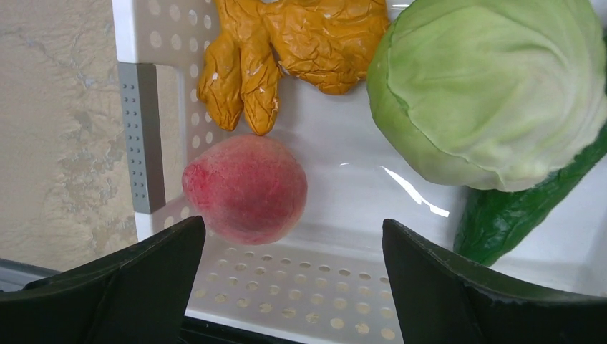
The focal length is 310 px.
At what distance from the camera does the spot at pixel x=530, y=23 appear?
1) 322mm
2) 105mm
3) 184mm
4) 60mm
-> 2
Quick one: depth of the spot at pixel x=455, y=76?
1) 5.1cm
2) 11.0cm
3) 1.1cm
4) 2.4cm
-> 2
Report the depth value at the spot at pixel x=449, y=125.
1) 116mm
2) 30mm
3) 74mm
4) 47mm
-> 1
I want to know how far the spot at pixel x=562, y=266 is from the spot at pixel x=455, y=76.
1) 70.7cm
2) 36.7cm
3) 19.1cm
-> 3
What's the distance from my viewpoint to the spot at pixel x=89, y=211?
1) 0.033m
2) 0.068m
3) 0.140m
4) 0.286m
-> 4
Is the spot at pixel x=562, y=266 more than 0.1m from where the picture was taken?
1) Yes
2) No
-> 1
